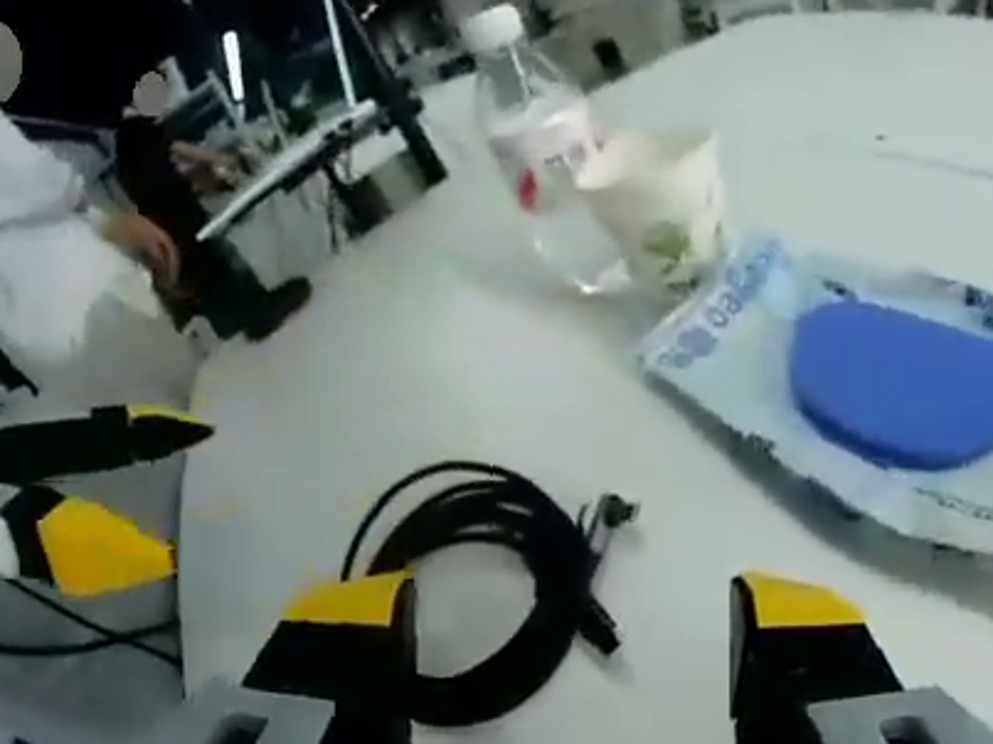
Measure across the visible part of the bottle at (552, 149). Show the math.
Physical size ~ 5.5 cm
Edges: (503, 172), (595, 130)
Apparent size = sqrt((595 - 503)**2 + (172 - 130)**2) = 101 px
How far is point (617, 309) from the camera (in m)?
0.300
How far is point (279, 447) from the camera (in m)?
0.334
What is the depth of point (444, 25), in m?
4.356
